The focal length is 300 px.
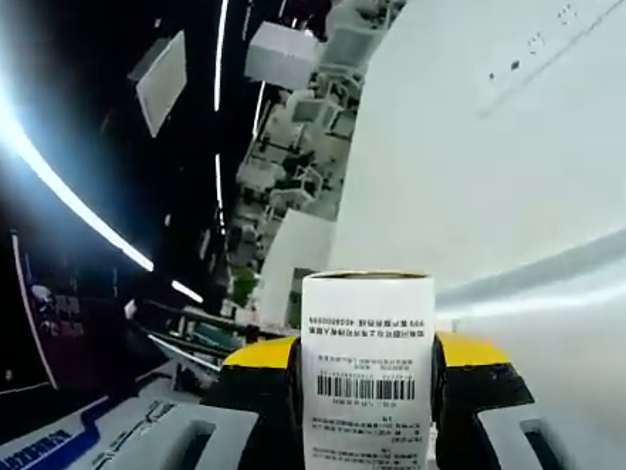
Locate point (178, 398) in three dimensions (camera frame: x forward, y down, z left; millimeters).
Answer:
(3135, 2071, 1775)

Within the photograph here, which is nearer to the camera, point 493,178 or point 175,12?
point 493,178

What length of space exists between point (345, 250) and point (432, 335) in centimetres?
46.8

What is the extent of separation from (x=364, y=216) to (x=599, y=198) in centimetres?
40.0

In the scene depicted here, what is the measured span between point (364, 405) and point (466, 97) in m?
0.307

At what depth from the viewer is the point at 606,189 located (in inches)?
4.08

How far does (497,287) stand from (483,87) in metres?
0.199

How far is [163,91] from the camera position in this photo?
2754 mm

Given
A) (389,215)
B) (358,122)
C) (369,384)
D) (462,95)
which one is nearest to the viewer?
(369,384)

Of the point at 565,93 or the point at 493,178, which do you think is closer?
the point at 565,93

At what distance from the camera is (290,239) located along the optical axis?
6.720 feet

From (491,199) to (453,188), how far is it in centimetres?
6.0

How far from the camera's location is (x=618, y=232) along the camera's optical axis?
0.309ft

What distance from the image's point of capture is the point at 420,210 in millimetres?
319

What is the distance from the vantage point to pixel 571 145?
0.431 feet

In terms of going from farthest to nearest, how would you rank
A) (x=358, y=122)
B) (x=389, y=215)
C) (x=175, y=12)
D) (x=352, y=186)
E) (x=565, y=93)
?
(x=175, y=12)
(x=358, y=122)
(x=352, y=186)
(x=389, y=215)
(x=565, y=93)

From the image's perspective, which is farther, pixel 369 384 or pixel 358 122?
pixel 358 122

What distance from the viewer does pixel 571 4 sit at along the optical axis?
0.115 metres

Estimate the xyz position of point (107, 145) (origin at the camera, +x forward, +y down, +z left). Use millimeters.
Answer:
(2435, -812, 2139)

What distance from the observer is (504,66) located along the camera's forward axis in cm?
20.6

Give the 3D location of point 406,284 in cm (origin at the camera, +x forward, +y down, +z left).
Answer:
(9.8, 1.7, -3.1)

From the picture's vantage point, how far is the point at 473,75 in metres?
0.256

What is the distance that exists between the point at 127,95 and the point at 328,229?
247.4 centimetres
